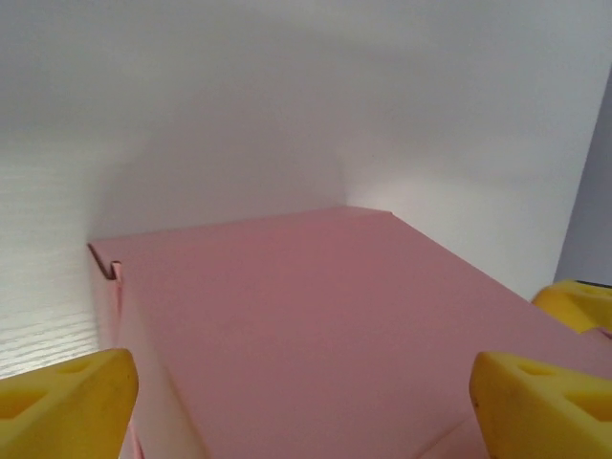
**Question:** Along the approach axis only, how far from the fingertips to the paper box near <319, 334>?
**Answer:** 2.9 centimeters

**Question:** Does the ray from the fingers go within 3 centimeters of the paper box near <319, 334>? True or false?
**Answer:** true

